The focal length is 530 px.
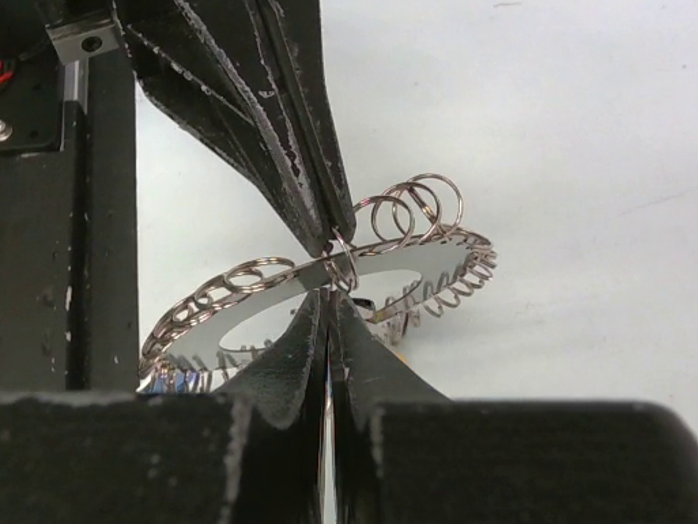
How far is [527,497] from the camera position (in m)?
0.032

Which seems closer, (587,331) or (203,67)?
(203,67)

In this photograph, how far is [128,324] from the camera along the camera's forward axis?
33.6 cm

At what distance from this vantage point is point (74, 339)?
327 millimetres

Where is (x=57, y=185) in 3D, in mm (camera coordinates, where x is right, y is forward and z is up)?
(-199, 354, 52)

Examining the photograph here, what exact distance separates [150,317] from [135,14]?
0.232 meters

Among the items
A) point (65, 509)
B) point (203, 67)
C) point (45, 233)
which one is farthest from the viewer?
point (45, 233)

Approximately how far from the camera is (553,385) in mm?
354

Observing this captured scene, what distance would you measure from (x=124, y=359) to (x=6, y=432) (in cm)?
32.4

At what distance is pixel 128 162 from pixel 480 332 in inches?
10.78

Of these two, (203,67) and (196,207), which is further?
(196,207)

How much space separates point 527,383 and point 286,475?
328 millimetres

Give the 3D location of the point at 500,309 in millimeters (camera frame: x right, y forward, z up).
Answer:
(102, 366, -32)

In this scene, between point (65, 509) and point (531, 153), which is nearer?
point (65, 509)

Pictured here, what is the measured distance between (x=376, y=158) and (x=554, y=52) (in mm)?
192

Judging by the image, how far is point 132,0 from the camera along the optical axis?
0.137 metres

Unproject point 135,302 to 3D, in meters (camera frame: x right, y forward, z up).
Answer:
(-0.139, 0.341, -0.026)

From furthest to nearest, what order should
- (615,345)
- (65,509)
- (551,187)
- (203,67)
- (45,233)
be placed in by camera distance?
(551,187), (615,345), (45,233), (203,67), (65,509)

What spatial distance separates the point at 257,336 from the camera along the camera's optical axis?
1.093 feet

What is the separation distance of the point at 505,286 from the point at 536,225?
0.182 feet

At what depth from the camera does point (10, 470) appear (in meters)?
0.032

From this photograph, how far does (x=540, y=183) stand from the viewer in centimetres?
40.2

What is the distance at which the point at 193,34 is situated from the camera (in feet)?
0.469
